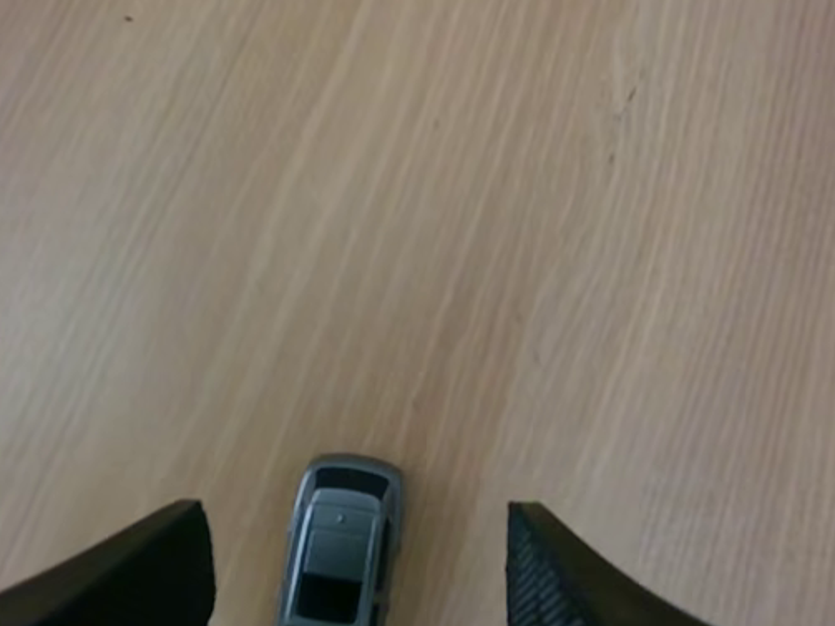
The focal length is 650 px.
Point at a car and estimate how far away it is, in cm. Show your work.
Position in the image: (344, 535)
Opposite edges: (281, 592), (387, 609)
Size in the image = √((387 − 281)² + (609 − 592)²) = 107 px
Real size ≈ 2.5 cm
Distance from the camera = focal length × real size / size in the image = 650 × 2.5 / 107 = 15.2 cm
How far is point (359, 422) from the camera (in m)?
0.173
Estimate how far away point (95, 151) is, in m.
0.180
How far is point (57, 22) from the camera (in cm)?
18.5
